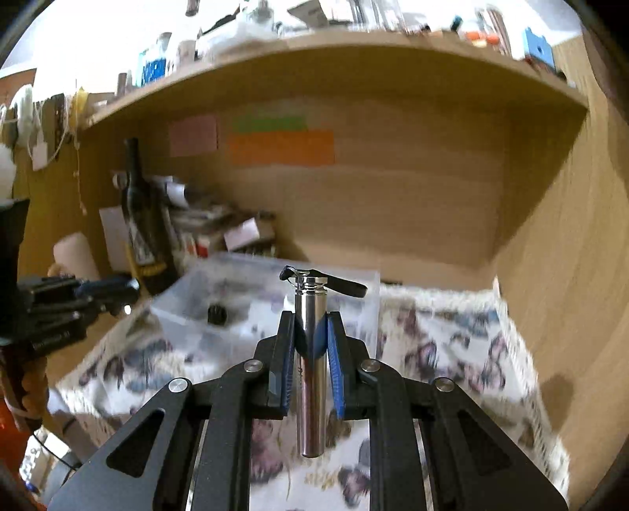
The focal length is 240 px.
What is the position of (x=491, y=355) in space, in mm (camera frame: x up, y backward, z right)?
(-132, -247, 256)

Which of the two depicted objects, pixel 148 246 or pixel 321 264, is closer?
pixel 148 246

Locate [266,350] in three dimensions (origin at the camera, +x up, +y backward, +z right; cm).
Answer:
(-3.5, -9.0, -1.7)

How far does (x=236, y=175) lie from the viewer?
0.451m

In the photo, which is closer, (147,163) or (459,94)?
(459,94)

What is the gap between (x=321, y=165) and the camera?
401mm

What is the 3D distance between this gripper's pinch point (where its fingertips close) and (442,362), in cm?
23.0

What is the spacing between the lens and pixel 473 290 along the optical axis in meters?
0.412

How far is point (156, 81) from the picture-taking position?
187 millimetres

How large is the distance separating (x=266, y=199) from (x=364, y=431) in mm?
414

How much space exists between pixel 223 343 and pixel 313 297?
0.161 m

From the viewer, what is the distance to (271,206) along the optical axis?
0.462m

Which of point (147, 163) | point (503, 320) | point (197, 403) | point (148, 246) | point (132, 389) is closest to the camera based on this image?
point (197, 403)

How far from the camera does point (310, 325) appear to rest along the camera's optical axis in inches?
4.33

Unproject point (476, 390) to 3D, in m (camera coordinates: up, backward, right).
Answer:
(-0.155, -0.208, 0.201)

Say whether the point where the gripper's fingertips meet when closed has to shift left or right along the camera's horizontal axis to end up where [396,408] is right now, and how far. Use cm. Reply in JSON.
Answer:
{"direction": "right", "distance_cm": 2.5}

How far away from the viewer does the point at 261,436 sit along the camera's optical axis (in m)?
0.187

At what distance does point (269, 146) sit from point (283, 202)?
4.34 inches

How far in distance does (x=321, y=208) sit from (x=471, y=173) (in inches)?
11.07

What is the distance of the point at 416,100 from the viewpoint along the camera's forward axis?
0.301 metres

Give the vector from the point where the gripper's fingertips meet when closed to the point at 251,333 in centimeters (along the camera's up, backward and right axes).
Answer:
(-6.3, -18.6, -7.8)

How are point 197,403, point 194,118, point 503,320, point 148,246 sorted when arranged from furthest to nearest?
point 194,118
point 148,246
point 503,320
point 197,403

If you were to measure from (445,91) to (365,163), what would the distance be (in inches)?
7.32

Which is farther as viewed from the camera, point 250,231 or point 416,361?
point 250,231

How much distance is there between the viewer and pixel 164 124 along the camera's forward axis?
0.432 meters

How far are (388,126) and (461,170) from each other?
0.143 meters

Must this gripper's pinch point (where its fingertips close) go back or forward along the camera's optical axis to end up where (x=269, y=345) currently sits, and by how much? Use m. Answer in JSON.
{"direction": "back", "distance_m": 0.036}
